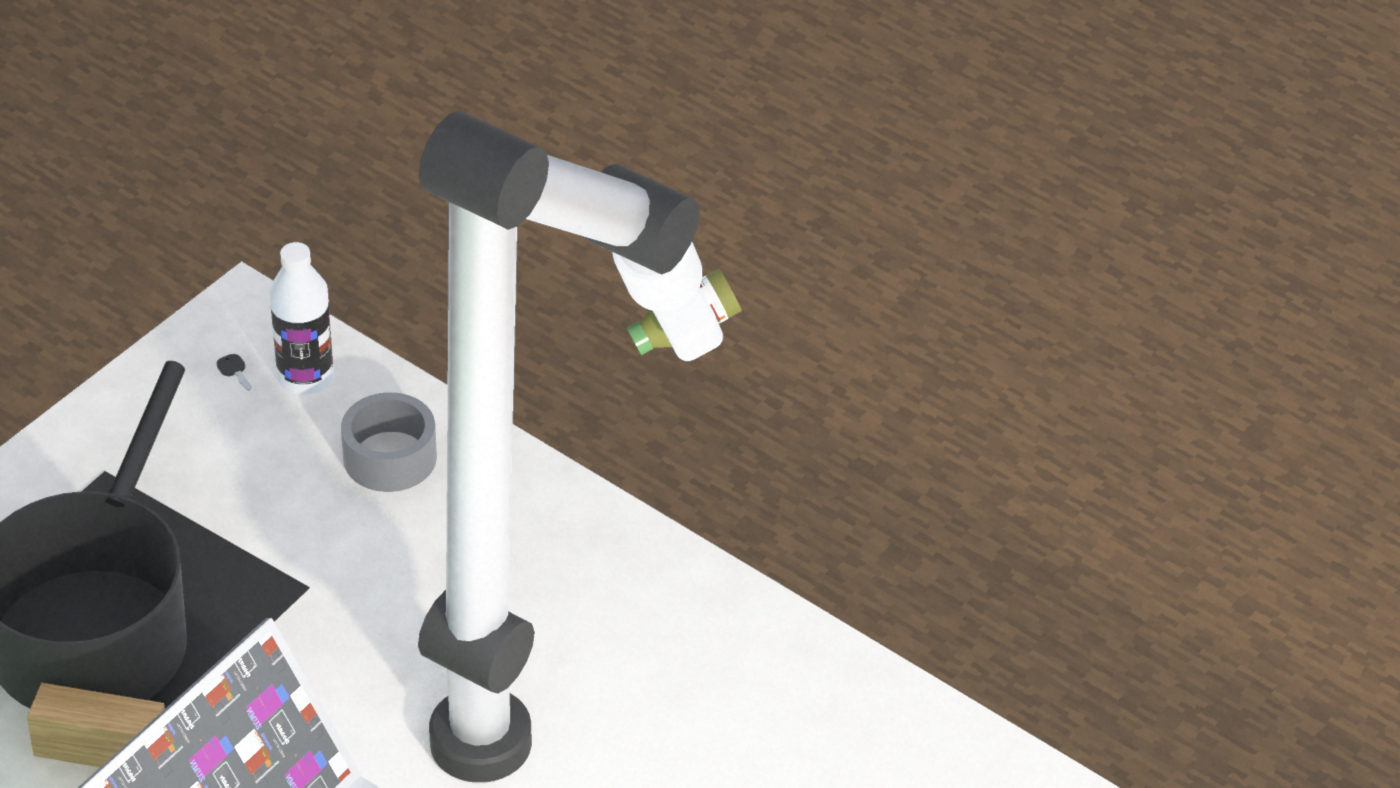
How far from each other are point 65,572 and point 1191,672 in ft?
5.46

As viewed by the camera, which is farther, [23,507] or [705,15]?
[705,15]

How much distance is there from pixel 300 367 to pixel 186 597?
0.31 metres

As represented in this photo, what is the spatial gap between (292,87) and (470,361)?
2.44 m

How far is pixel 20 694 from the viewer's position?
12.390 feet

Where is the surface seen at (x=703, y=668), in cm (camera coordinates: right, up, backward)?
(0.3, -27.1, -383.5)

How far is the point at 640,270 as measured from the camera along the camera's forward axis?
11.659 feet

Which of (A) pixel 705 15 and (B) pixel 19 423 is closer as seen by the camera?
(B) pixel 19 423

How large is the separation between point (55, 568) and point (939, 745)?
903 millimetres

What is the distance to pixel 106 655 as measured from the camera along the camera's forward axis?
371.6cm

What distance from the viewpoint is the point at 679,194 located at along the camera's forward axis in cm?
348.2

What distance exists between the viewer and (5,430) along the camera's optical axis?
5241 mm

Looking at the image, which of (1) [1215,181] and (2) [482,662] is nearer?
(2) [482,662]

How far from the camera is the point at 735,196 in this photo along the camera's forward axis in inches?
220.00

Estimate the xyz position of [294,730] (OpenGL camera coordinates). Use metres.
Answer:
(-0.383, -0.318, -3.665)

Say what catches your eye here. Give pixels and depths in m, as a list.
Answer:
- block (85, 723): 3.698 m

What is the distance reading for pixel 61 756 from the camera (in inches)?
147.10

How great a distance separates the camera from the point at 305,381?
4.08 meters
